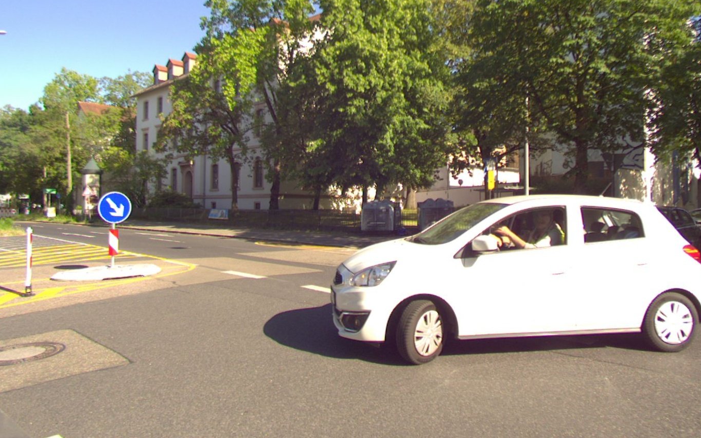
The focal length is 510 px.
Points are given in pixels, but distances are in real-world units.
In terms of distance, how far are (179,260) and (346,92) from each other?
15.0 m

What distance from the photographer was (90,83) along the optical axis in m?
79.4

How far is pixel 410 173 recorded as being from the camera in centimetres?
2734

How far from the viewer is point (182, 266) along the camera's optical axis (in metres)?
11.2

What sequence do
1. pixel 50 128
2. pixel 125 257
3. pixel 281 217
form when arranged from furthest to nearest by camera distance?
pixel 50 128, pixel 281 217, pixel 125 257

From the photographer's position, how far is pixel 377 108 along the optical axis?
81.2 feet

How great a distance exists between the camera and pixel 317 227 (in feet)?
88.1

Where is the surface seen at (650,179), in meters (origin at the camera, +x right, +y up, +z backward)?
(22.92, 2.88, -38.23)

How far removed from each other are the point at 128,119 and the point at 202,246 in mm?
50572

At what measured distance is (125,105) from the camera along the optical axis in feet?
215

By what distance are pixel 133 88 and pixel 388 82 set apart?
154 ft

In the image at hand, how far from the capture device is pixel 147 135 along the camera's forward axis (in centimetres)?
5742

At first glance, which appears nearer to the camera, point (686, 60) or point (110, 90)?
point (686, 60)

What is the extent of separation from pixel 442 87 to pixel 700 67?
14.3 metres

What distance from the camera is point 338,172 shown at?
86.2ft

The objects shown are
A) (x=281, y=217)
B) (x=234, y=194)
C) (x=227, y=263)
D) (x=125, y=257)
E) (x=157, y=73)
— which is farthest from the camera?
(x=157, y=73)

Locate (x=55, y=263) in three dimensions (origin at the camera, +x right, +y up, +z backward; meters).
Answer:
(-6.38, -0.93, -11.49)

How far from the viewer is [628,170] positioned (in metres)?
35.0

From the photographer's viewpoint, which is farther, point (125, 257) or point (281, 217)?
point (281, 217)

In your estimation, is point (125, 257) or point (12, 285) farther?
point (125, 257)

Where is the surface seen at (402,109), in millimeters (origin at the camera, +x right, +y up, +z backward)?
(2656, 5395, -25758)

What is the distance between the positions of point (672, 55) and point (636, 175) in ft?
78.5

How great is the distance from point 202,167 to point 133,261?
37.9m
